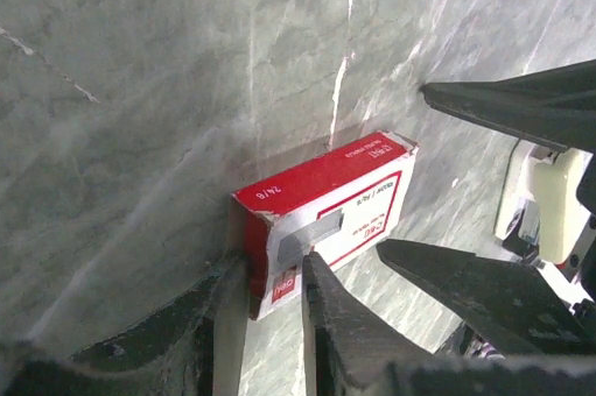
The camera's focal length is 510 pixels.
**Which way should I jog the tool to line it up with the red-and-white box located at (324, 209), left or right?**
Confirmed: right.

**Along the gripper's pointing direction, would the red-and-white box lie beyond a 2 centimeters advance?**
No

